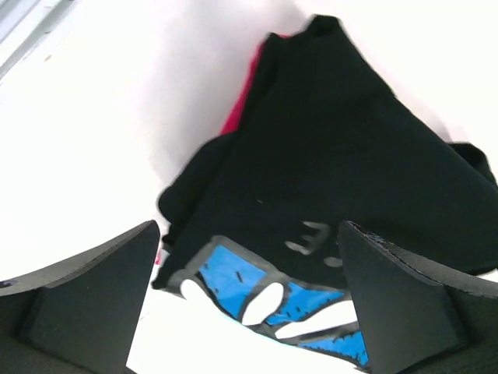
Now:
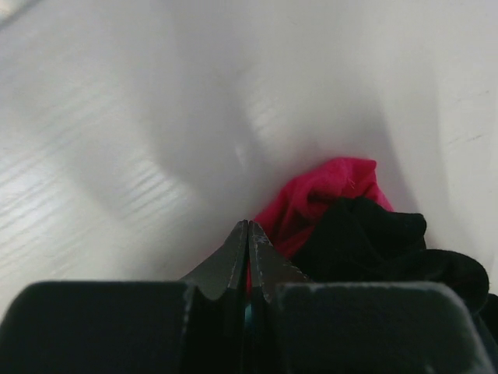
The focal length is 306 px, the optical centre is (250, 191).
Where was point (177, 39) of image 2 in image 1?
out of view
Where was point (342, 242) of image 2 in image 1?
[272, 48]
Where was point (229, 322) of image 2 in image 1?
on the gripper
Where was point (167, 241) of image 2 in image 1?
[190, 117]
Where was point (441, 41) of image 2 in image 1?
out of view
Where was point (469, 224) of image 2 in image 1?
[415, 86]
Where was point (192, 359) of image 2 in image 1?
on the gripper
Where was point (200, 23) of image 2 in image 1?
out of view
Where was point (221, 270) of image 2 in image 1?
on the gripper
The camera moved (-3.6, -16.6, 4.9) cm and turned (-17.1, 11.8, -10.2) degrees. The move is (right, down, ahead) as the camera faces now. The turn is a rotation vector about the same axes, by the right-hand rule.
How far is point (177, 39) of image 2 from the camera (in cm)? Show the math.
Same point in image 1: out of view, so can't triangulate
Depth ≈ 10.3 cm
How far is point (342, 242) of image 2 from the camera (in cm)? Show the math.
Same point in image 1: (272, 48)
Lens distortion: small
Without the rotation = (272, 48) rotated by (17.1, -11.8, 10.2) degrees = (246, -83)
Shift in y = -83 - 242 = -325 px
Pixels from centre = -83 - 191 = -274 px
Depth = (focal length × move down - pixels from centre × move ahead) / shift = (306 × (-16.6) - (-274) × 4.9) / (-325) = (-5079.6 - (-1342.6)) / (-325) = -3737 / (-325) = 11.5 cm
